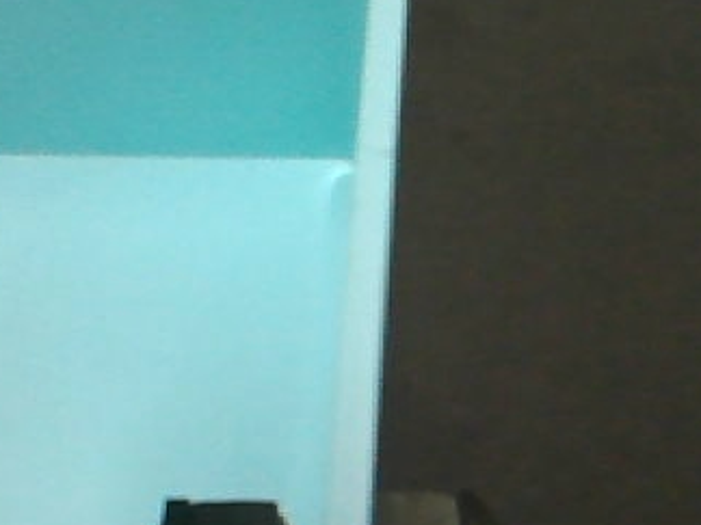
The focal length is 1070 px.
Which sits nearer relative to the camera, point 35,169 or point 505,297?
point 35,169

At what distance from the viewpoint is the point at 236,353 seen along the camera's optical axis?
0.219 m

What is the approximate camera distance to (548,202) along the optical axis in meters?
0.568

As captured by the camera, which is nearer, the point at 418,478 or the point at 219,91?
the point at 219,91

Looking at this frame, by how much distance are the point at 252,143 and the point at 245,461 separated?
0.240 ft

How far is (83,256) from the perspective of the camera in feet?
0.749

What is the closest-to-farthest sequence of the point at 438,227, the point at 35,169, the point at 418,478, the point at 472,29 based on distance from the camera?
the point at 35,169, the point at 418,478, the point at 438,227, the point at 472,29

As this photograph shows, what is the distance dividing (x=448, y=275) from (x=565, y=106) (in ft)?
0.455

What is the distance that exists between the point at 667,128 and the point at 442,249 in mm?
151

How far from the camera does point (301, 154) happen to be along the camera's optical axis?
24.8 centimetres

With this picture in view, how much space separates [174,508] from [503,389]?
0.401 meters

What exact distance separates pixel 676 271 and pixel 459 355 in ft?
0.384

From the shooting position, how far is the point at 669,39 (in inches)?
25.21

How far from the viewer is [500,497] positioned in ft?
1.537

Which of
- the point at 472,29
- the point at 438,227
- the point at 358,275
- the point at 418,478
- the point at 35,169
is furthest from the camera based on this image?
the point at 472,29

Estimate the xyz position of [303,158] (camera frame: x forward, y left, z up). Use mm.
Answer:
(249, 11, 24)

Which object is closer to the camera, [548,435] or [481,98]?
[548,435]

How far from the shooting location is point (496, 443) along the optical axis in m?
0.483

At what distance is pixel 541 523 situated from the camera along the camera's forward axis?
18.14 inches

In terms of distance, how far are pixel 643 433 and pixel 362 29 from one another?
0.306m

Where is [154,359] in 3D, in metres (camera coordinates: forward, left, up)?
(0.216, 0.040, -0.020)

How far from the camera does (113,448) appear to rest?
8.23 inches

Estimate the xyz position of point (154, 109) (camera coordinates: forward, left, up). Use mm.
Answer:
(241, 44, 35)
